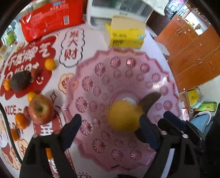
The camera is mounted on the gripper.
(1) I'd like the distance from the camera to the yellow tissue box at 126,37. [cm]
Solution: ~22.6 centimeters.
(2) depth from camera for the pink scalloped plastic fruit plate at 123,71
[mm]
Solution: ~207 millimeters.
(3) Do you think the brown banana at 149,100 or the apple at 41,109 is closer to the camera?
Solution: The apple.
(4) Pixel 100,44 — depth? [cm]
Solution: ~25.7 centimeters.
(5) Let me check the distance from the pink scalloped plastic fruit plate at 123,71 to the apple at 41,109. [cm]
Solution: ~20.7 centimeters.
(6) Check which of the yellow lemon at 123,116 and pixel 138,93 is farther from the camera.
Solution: Pixel 138,93.
